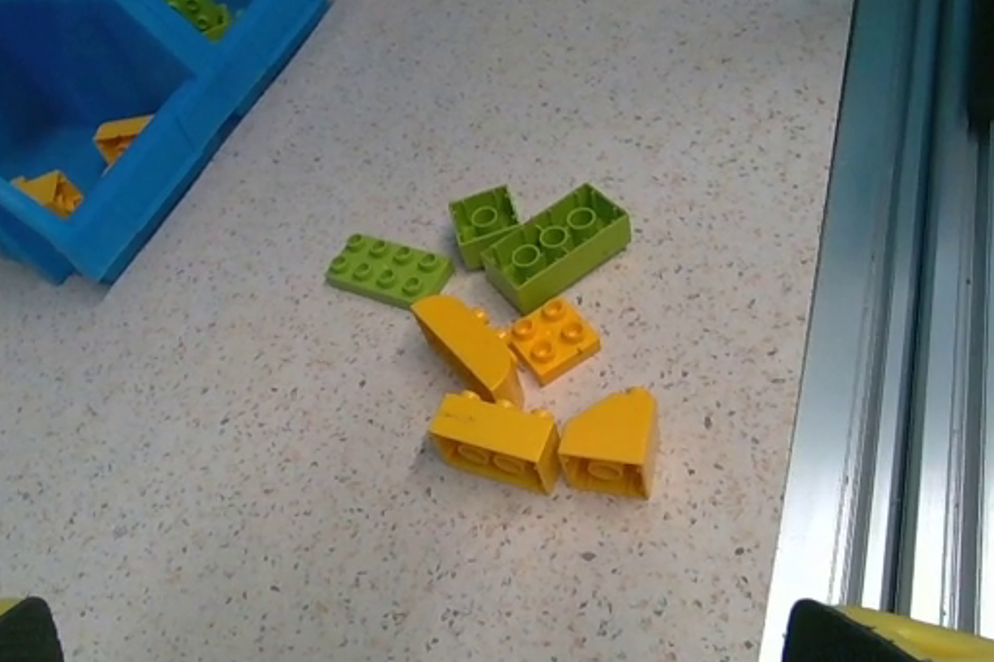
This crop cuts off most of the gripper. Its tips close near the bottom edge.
### Check: the lime-green lego at (550, 251) lies to the left of the end effector? Yes or no?
no

### Figure out the distance from the fingertips to the small green brick at (484, 216). No need to be exact.
My estimate: 31 cm.

### remaining TCP advance to the lime-green lego at (550, 251)? No need to be exact.
27 cm more.

